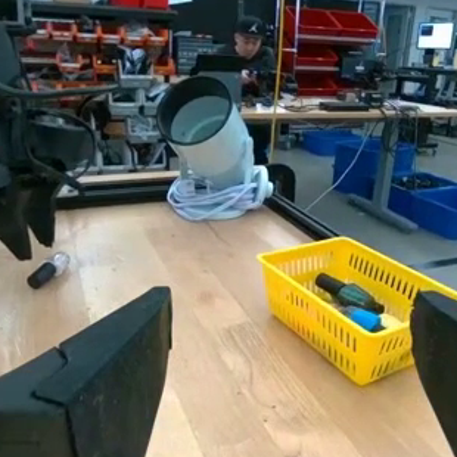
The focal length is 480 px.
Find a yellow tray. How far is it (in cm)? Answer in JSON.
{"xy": [367, 354], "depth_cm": 34.3}
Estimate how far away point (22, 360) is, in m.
0.373
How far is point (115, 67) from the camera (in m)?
2.165
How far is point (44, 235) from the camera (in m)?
0.512
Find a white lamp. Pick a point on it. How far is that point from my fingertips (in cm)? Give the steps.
Where the fingertips would meet: at (287, 306), depth ≈ 10.9 cm
White lamp: at (220, 187), depth ≈ 69.9 cm
Ahead = object depth − fingertip depth = 69.9 − 10.9 = 59.0 cm
Right of the fingertips ≈ -4.1 cm
Down from the fingertips ≈ -7.2 cm
Distance = √(ahead² + right² + down²) = √(59.0² + (-4.1)² + (-7.2)²) = 59.6 cm
